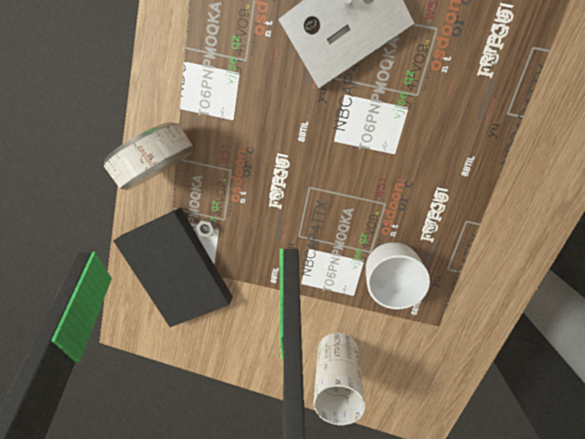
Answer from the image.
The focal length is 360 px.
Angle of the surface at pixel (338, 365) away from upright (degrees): 1°
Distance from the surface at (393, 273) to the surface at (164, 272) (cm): 27.7 cm
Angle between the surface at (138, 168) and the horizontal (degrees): 7°
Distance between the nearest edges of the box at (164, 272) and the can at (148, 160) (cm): 4.4 cm
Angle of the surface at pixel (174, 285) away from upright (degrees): 90°
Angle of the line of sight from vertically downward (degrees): 20°
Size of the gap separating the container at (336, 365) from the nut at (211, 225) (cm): 19.8 cm
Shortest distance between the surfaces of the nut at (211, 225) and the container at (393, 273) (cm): 18.4 cm
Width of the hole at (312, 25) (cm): 1.6 cm
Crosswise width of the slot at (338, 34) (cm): 0.6 cm
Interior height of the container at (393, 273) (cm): 3.6 cm
